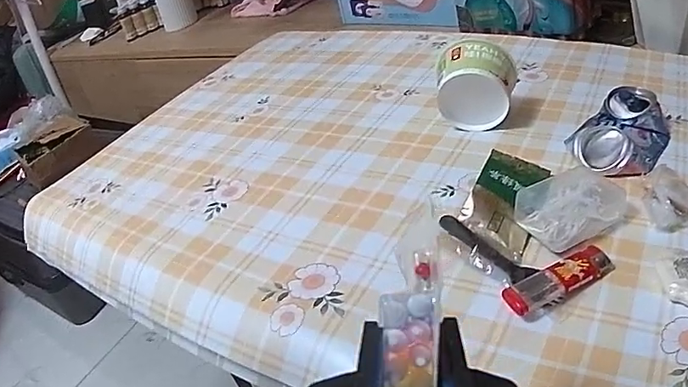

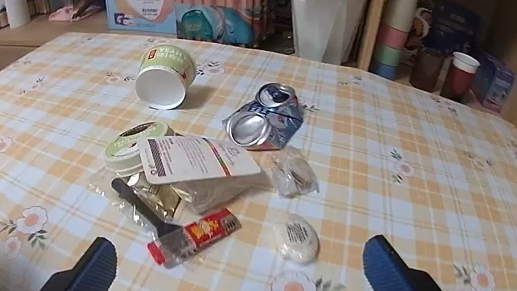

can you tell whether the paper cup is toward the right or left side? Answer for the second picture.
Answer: Left.
